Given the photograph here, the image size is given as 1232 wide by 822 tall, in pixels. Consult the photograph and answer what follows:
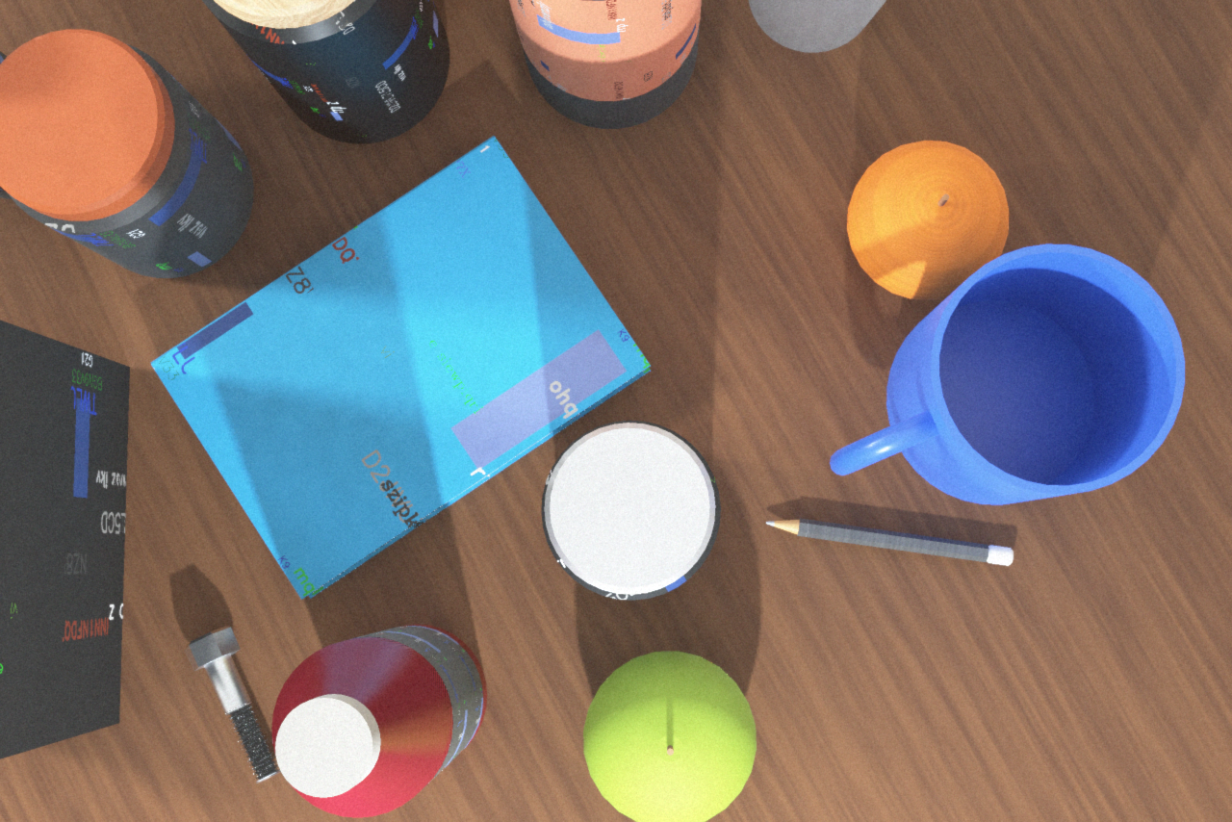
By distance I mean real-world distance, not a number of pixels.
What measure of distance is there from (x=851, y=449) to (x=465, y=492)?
17.3cm

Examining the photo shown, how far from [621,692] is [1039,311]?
0.786 ft

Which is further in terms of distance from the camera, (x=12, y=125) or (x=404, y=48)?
(x=404, y=48)

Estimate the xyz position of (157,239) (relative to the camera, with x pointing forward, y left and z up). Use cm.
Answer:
(58.3, 18.0, 6.7)

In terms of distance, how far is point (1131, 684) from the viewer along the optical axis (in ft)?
2.033

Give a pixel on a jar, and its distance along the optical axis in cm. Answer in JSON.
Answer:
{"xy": [119, 155], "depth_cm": 53.6}

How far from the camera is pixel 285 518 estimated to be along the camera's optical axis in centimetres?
62.0

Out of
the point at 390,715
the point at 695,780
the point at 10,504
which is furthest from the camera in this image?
the point at 695,780

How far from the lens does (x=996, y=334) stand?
24.87 inches

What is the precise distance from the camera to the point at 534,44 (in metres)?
0.576

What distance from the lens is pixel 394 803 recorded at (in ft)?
1.643

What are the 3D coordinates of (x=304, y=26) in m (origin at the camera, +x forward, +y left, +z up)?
(0.517, 0.108, 0.134)

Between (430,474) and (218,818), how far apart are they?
0.560 ft

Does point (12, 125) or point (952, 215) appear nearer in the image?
point (12, 125)

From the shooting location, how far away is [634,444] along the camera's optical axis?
1.655 ft

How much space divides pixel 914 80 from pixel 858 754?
29.0 cm

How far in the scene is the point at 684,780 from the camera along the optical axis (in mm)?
561

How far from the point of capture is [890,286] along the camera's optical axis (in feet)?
1.984
